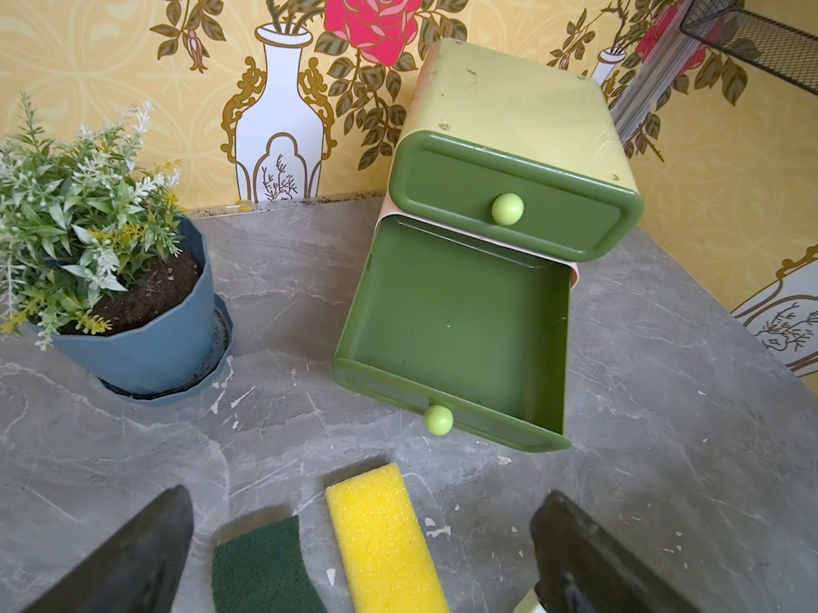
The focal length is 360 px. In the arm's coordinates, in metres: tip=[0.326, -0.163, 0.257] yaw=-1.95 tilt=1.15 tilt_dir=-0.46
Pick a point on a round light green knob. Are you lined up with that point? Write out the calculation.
Round light green knob: pixel (508, 206)
Spot straight below the gripper: (306, 578)
Offset right in the image ~ 0.131 m
Offset up in the image ~ 0.217 m
Image right, in the arm's axes = (cos(yaw), sin(yaw)) = (cos(-1.95), sin(-1.95)) = (-0.370, -0.929)
Image up, in the arm's axes = (-sin(yaw), cos(yaw)) = (0.929, -0.370)
Move = offset right * image right + offset up * image up = 0.131 * (-0.370, -0.929) + 0.217 * (0.929, -0.370) = (0.153, -0.202) m
Target = tip + move = (0.326, -0.163) + (0.153, -0.202) = (0.479, -0.365) m
Distance to move = sqrt(0.153**2 + (-0.202)**2) = 0.253 m
Lined up (within 0.02 m)? 0.253 >= 0.02, so no
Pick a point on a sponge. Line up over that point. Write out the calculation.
Sponge: pixel (397, 594)
Spot straight below the gripper: (306, 578)
Offset right in the image ~ 0.071 m
Offset up in the image ~ -0.008 m
Image right, in the arm's axes = (cos(yaw), sin(yaw)) = (cos(-1.95), sin(-1.95)) = (-0.370, -0.929)
Image up, in the arm's axes = (-sin(yaw), cos(yaw)) = (0.929, -0.370)
Move = offset right * image right + offset up * image up = 0.071 * (-0.370, -0.929) + (-0.008) * (0.929, -0.370) = (-0.034, -0.063) m
Target = tip + move = (0.326, -0.163) + (-0.034, -0.063) = (0.292, -0.226) m
Distance to move = sqrt((-0.034)**2 + (-0.063)**2) = 0.072 m
Lined up before moving (within 0.02 m)? 0.072 >= 0.02, so no
